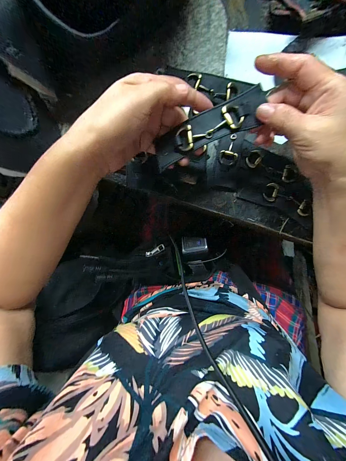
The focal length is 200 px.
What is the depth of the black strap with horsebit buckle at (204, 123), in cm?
21.1
